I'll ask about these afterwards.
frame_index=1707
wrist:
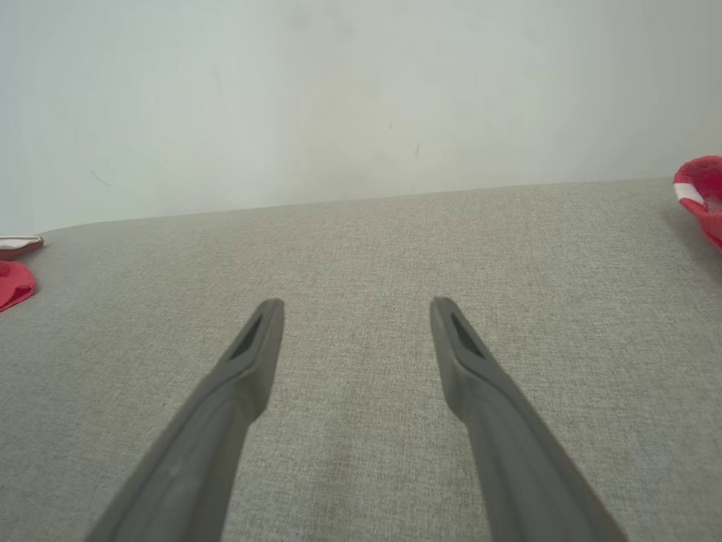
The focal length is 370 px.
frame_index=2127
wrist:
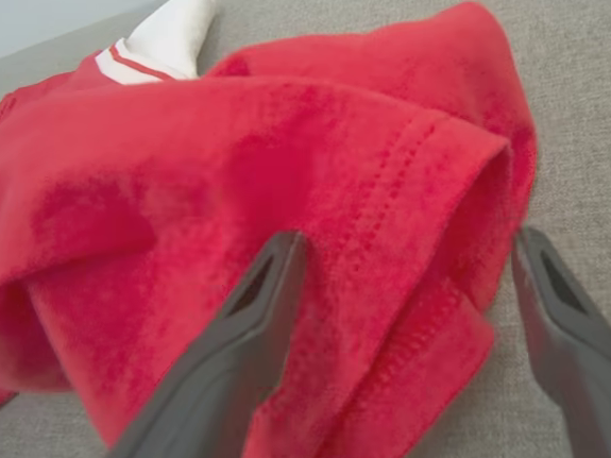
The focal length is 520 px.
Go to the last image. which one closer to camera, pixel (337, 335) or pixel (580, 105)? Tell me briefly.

Pixel (337, 335) is nearer.

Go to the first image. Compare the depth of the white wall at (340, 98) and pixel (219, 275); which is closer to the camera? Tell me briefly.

The nearer one is pixel (219, 275).

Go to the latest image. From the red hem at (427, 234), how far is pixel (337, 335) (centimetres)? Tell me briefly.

~2.7 centimeters

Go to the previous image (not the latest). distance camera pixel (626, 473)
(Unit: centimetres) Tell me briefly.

That's 12.2 centimeters.

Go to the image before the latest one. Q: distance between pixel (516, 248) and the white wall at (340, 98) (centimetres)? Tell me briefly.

About 34.4 centimeters, straight-line.

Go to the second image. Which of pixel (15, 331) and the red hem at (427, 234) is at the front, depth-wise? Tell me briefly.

Closer: the red hem at (427, 234)

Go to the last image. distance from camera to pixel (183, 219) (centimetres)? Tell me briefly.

That's 11.8 centimeters.

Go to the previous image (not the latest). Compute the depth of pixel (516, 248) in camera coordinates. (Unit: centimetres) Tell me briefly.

Depth: 24.2 centimeters.

